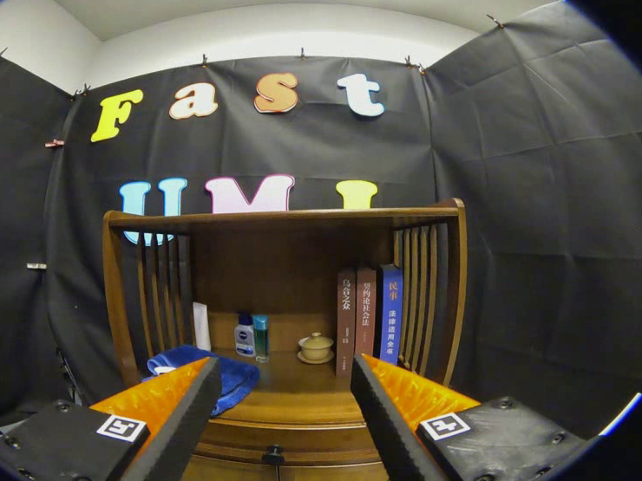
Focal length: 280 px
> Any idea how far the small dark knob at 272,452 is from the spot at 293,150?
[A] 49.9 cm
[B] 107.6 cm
[B]
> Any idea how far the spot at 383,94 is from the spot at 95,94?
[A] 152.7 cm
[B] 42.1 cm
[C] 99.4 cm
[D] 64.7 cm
[A]
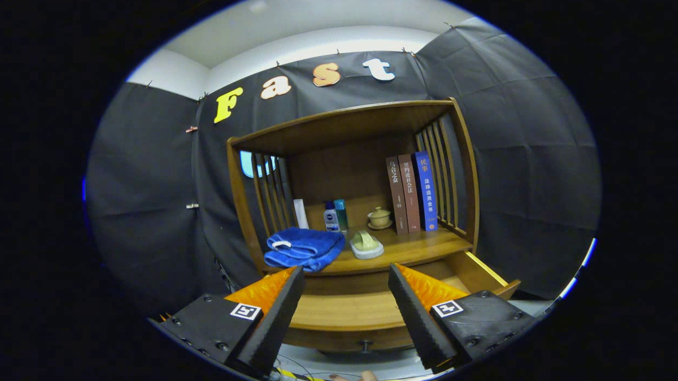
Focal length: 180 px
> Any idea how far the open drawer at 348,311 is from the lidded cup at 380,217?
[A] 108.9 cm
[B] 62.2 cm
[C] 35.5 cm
[C]
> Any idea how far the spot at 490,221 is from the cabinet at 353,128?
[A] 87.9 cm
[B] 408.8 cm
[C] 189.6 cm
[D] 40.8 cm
[A]
